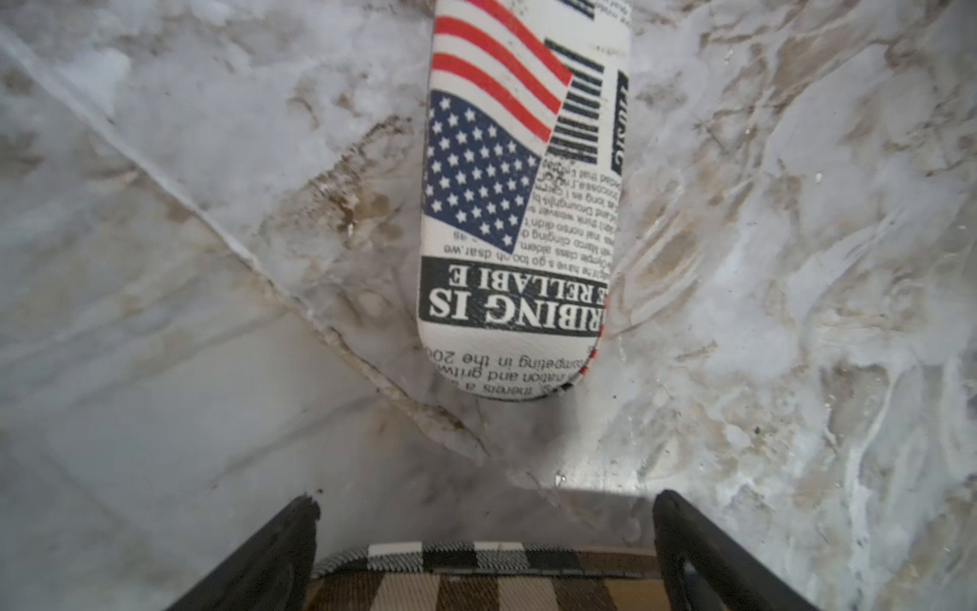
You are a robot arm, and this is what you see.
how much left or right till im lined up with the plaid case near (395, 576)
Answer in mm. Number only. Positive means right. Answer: -27
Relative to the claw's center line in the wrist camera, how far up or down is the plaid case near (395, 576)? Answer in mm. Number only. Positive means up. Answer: -25
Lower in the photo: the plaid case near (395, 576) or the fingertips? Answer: the plaid case near (395, 576)
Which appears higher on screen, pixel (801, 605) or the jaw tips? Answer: the jaw tips
